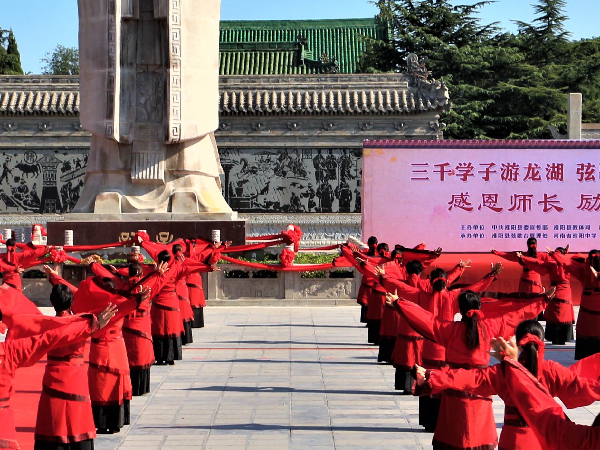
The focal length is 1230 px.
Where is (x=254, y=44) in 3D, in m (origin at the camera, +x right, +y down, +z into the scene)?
(-1.50, -5.99, 41.04)

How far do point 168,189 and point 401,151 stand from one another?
5310mm

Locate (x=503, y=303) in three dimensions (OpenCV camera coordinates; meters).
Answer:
(1.35, 0.52, 8.18)

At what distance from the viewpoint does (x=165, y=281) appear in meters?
12.9

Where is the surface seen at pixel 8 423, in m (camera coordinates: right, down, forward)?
(-1.58, 1.07, 6.67)

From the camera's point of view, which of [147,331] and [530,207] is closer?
[147,331]

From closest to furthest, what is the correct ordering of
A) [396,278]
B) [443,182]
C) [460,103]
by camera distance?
[396,278] < [443,182] < [460,103]

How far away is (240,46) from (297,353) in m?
25.6

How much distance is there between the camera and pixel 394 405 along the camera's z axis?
12353 mm

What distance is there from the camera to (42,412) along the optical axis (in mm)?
8573

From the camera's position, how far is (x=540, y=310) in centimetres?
795

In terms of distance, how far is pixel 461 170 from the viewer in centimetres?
2393

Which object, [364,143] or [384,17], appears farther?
[384,17]

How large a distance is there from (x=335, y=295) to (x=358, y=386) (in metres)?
9.58

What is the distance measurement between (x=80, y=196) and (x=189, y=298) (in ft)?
19.0

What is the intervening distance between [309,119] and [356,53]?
561 inches

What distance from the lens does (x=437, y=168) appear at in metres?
24.0

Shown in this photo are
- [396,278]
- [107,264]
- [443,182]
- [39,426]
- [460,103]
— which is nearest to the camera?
[39,426]

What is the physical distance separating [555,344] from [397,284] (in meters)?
6.12

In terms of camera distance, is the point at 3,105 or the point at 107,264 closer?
the point at 107,264

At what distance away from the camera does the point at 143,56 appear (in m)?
20.8

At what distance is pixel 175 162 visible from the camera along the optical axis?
2106 cm

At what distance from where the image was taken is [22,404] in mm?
11812
